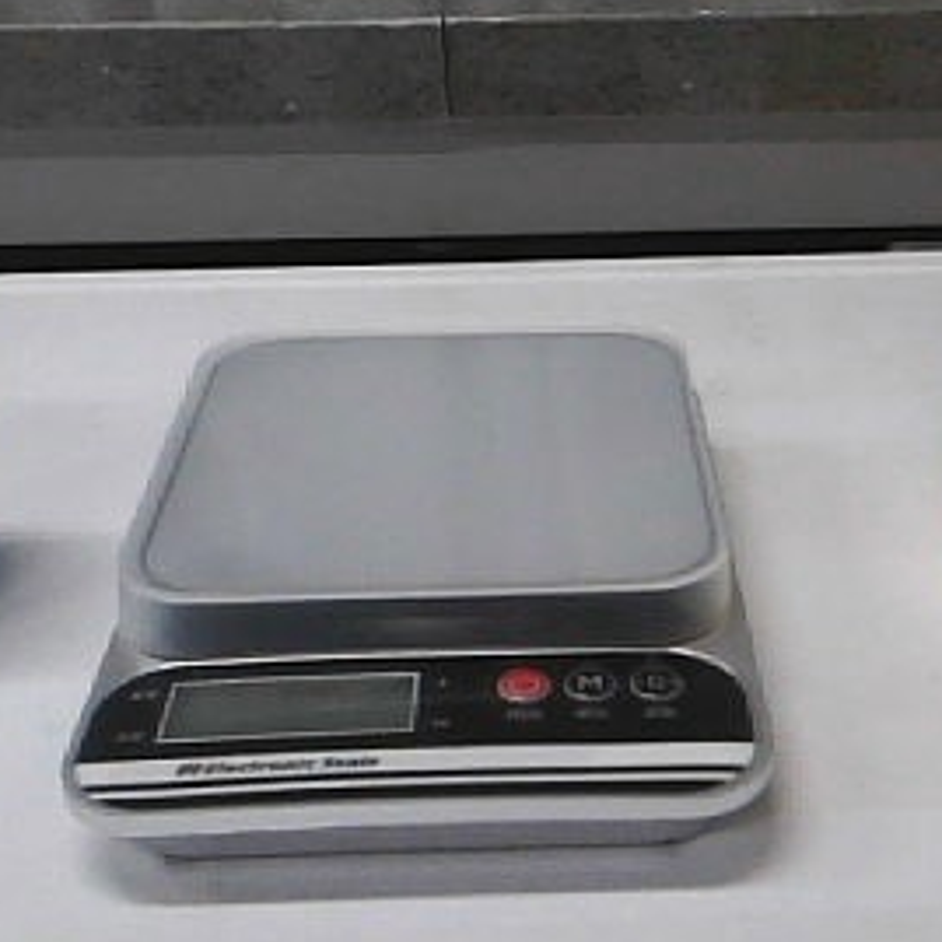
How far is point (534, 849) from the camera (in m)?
0.356
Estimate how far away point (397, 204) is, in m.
0.674
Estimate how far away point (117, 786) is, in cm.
35.1
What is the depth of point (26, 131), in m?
0.644
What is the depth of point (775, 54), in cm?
63.3
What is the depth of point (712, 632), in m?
0.393
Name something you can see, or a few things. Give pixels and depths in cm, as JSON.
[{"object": "silver electronic kitchen scale", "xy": [316, 656], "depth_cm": 38.5}]
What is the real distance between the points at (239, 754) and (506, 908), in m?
0.063
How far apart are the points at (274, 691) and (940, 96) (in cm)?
37.2
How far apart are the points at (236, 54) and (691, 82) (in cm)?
16.7
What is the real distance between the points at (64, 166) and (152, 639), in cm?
32.3
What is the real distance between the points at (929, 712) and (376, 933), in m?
0.141
